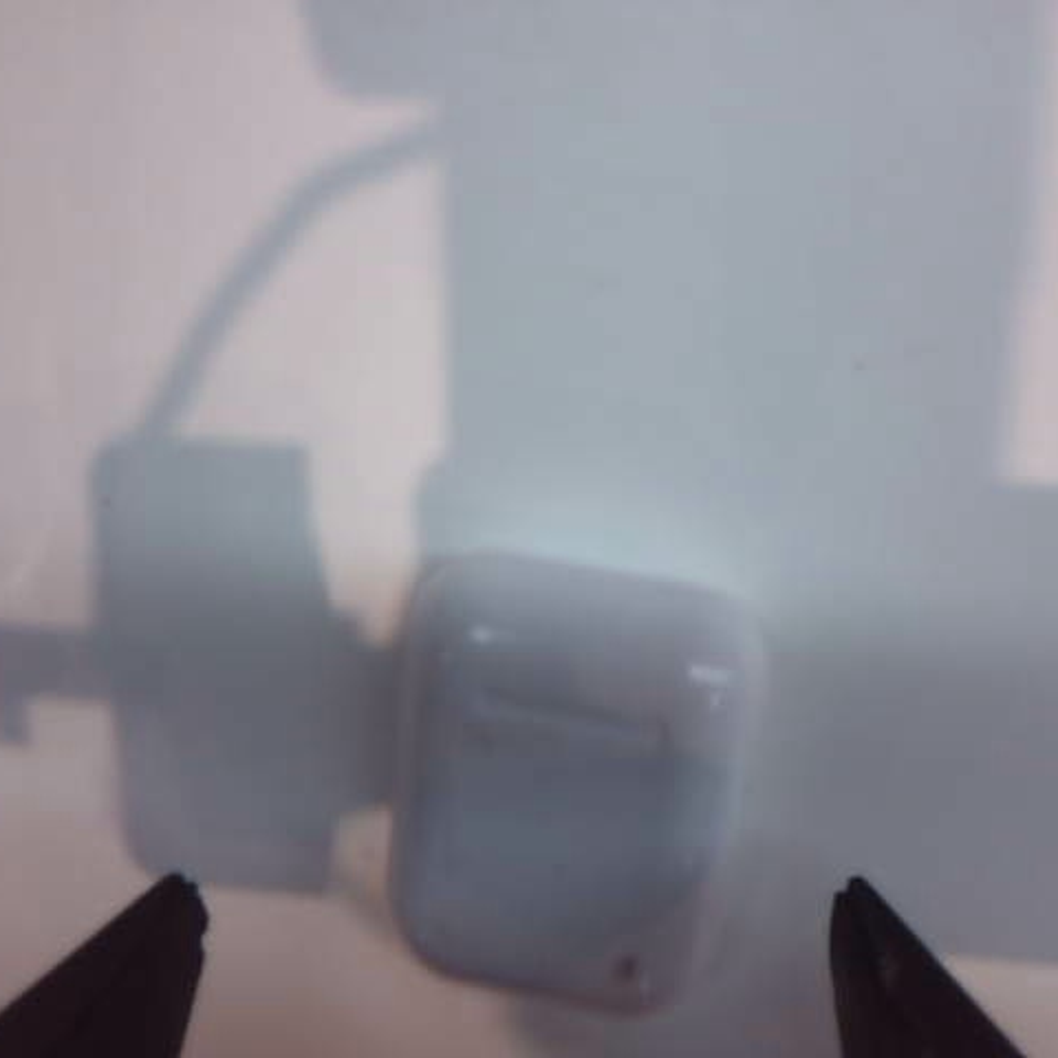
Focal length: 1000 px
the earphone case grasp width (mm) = 44
